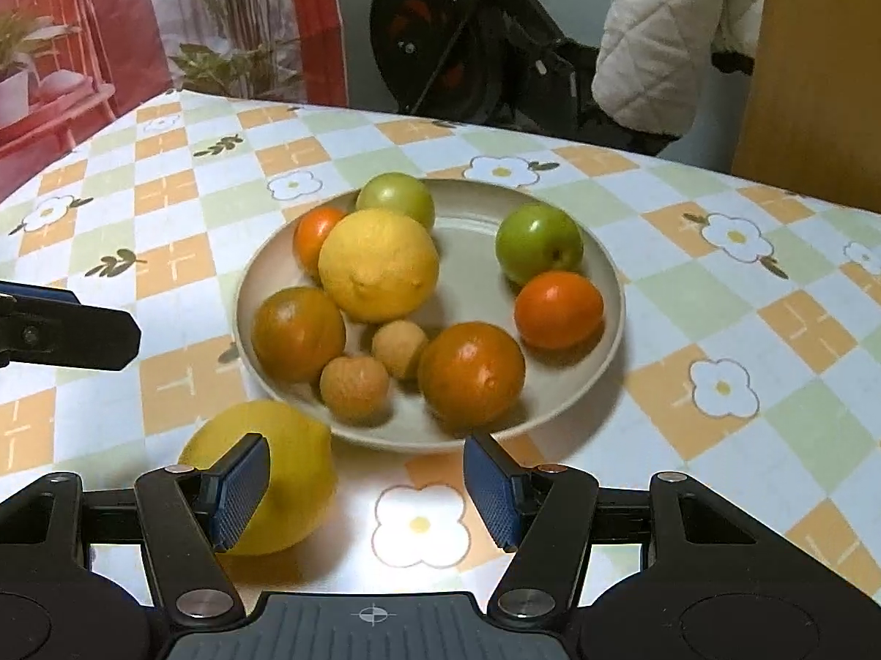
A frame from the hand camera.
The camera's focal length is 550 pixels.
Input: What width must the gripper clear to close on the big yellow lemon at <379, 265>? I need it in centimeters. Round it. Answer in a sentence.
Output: The true width of the big yellow lemon at <379, 265> is 6cm.
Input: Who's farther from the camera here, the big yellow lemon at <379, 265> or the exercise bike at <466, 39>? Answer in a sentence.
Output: Between the big yellow lemon at <379, 265> and the exercise bike at <466, 39>, the greater distance from the camera belongs to the exercise bike.
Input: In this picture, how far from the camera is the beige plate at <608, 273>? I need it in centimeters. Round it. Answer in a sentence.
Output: From where the picture was taken, the beige plate at <608, 273> is about 27cm away.
